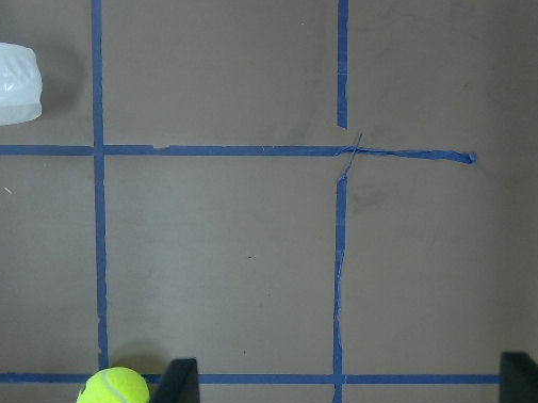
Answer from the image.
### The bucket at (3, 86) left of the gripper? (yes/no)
yes

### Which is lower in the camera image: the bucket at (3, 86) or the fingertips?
In the camera image, the fingertips appear lower than the bucket at (3, 86).

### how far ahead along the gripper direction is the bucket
Roughly 27.2 cm ahead of the tips.

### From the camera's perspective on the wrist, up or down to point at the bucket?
It's up.

